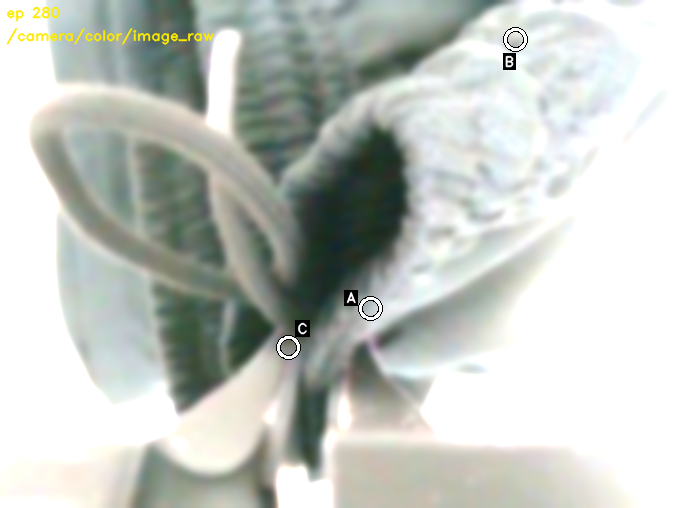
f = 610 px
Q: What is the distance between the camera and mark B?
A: 135mm.
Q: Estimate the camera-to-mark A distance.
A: 119mm.
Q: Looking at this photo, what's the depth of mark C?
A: 123mm.
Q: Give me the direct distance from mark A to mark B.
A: 69mm.
